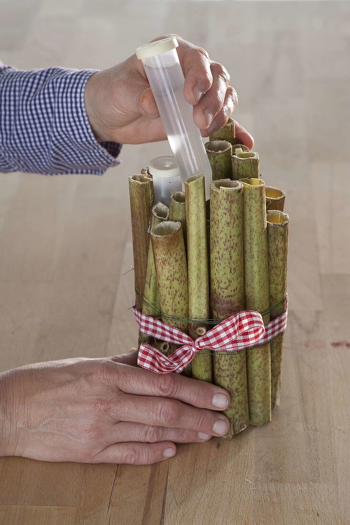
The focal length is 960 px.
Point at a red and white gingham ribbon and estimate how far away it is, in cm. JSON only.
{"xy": [213, 339], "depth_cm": 71.1}
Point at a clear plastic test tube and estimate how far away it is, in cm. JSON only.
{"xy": [175, 108], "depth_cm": 71.6}
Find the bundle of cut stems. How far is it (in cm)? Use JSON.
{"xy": [229, 292], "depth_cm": 70.9}
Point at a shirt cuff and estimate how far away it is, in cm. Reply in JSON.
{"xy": [79, 131], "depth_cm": 91.3}
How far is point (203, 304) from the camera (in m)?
0.72
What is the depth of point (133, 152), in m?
1.19
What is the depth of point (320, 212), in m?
1.04
